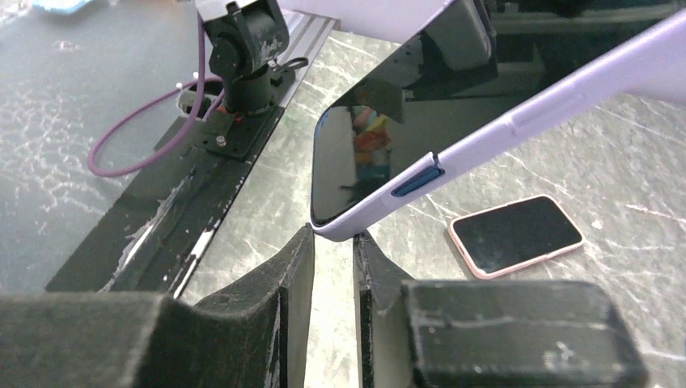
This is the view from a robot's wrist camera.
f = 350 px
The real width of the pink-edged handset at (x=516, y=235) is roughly 80 millimetres.
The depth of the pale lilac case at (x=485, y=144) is 98 millimetres.
